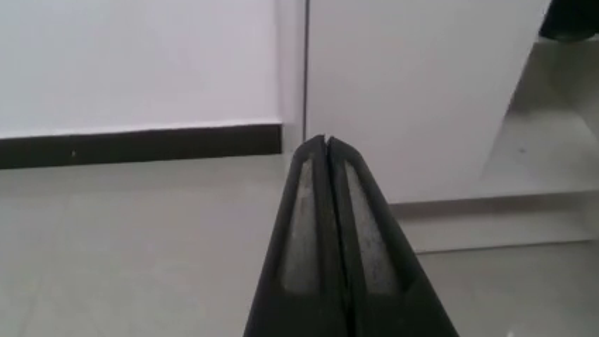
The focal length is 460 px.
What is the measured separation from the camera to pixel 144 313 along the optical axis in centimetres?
71.4

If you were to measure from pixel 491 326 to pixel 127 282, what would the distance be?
1.938ft

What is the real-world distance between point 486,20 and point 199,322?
0.576 meters

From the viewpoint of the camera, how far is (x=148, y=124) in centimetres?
88.6

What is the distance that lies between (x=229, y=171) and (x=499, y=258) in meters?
0.529

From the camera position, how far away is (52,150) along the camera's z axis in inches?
34.73

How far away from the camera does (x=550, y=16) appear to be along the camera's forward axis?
61.8cm

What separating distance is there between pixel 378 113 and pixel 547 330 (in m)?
0.463

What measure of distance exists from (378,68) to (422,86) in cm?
6.6

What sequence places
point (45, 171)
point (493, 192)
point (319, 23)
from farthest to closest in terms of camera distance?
point (45, 171), point (493, 192), point (319, 23)

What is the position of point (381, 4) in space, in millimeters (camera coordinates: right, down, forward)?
(84, -170, 480)

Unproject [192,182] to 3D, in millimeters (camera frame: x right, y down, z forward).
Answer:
(-212, 28, 896)

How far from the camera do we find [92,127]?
0.873 metres

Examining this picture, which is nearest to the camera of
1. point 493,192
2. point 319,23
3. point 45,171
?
point 319,23

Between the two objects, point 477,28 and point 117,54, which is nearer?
point 477,28

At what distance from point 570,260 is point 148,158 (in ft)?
2.676

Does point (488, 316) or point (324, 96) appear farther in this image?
point (488, 316)

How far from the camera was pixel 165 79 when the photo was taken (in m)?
0.828

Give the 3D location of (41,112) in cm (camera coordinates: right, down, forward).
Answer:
(-47.9, -10.4, 83.6)

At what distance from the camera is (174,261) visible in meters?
0.780

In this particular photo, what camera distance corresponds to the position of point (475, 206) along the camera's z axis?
827mm

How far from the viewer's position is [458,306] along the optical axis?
750mm

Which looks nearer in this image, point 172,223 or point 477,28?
point 477,28
